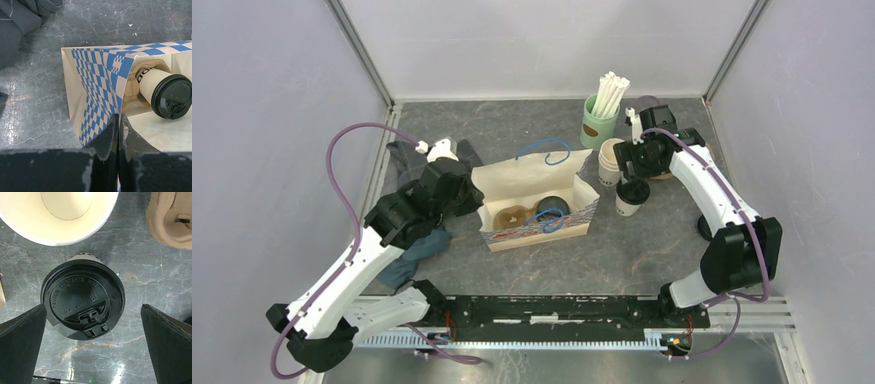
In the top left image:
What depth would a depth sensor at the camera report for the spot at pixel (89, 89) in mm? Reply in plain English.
220 mm, roughly.

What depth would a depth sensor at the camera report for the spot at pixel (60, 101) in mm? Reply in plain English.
377 mm, roughly.

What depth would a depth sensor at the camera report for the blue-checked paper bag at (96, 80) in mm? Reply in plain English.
180 mm, roughly.

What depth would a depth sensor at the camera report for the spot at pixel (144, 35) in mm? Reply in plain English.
420 mm, roughly.

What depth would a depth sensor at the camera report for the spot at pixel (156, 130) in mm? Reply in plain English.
295 mm, roughly.

